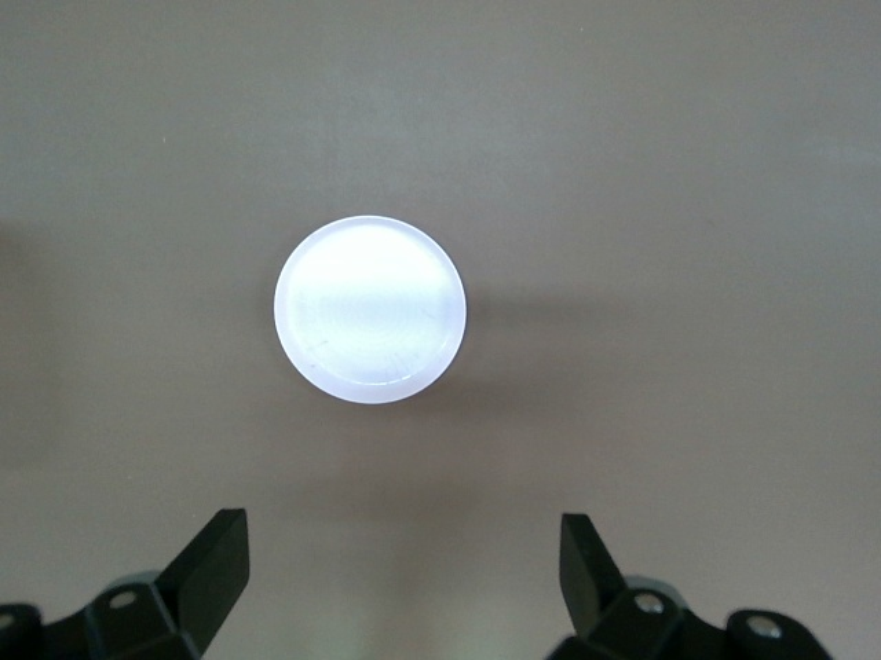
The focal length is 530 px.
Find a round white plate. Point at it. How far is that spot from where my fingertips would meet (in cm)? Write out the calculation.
Where the fingertips would meet: pixel (408, 526), depth ≈ 16.4 cm
Round white plate: pixel (368, 292), depth ≈ 52.1 cm
Forward = object depth - fingertip depth = 52.1 - 16.4 = 35.7 cm
Right of the fingertips ≈ -6.3 cm
Down from the fingertips ≈ -9.9 cm
Straight-line distance = √(forward² + right² + down²) = √(35.7² + (-6.3)² + (-9.9)²) = 37.6 cm
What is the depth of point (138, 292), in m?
0.519
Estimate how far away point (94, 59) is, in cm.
47.3
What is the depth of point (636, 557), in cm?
60.1
